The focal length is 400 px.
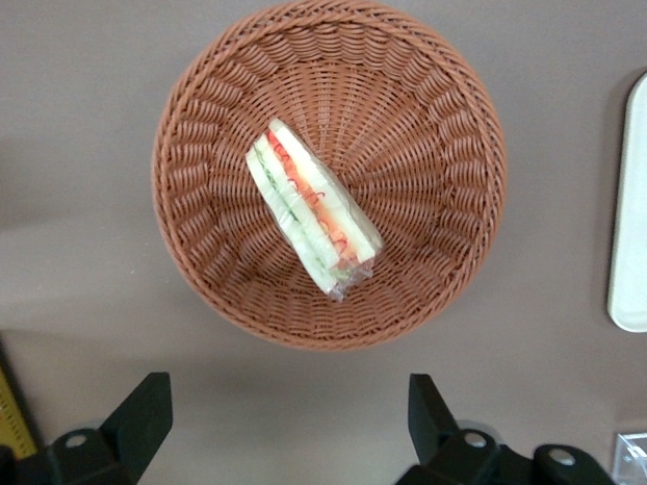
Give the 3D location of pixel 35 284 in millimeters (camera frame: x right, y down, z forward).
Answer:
(-302, 44, 420)

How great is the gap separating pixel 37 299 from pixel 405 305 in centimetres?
38.4

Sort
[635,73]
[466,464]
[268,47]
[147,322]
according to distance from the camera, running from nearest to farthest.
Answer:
1. [466,464]
2. [268,47]
3. [635,73]
4. [147,322]

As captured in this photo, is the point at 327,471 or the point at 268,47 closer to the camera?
the point at 268,47

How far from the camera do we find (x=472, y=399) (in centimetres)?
46.3

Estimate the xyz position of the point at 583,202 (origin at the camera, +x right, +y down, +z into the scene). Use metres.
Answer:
(0.252, -0.039, 0.390)

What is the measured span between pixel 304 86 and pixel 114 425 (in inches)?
11.87

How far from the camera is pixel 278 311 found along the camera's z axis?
0.392m

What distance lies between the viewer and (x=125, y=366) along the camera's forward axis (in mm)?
452

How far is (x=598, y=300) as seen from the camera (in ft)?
1.386

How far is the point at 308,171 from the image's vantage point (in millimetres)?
306

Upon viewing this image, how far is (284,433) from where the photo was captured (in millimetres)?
480

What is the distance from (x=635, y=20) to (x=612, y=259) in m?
0.217

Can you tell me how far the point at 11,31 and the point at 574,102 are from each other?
1.618ft

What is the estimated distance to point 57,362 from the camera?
450 millimetres

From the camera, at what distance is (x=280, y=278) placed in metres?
0.403

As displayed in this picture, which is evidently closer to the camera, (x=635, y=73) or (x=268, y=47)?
(x=268, y=47)

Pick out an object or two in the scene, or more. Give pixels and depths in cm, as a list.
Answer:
- sandwich (309, 209): 29.5 cm
- cream tray (635, 203): 38.9 cm
- round reddish-brown basket (434, 121): 35.4 cm
